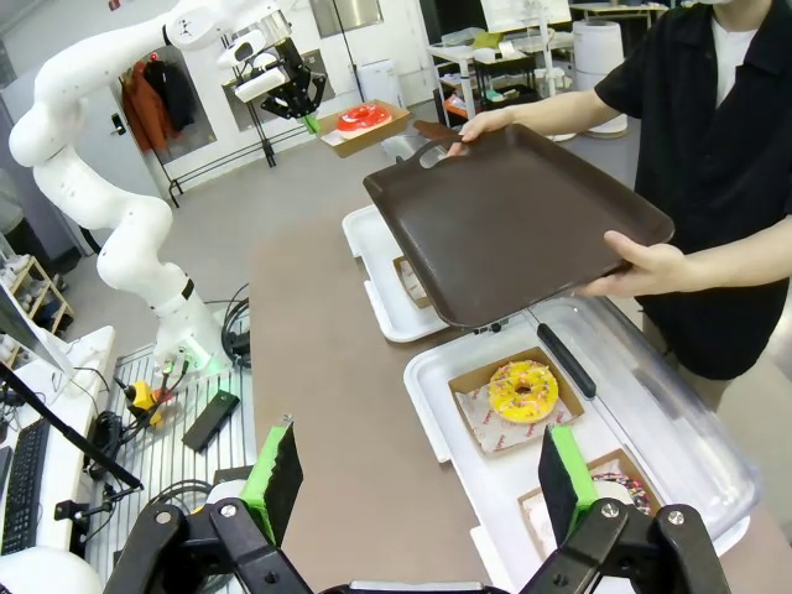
the yellow donut at (524, 389) measured width (cm) = 9.1
the yellow donut at (524, 389) to the box at (510, 433) dist (cm) = 6.4
